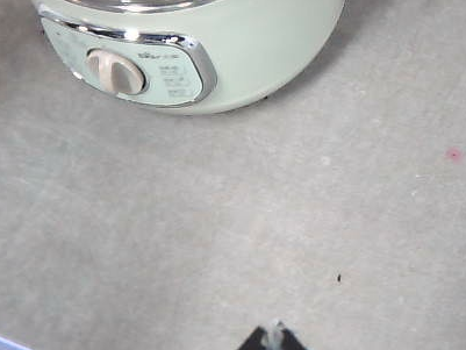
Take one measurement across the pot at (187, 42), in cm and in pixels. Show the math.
Real span ≈ 20.5 cm
Edge pixels: (47, 37), (329, 37)
Apparent span = 329 - 47 = 282 px
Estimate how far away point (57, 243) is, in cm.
41.2
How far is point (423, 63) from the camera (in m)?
0.435
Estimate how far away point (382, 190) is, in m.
0.406
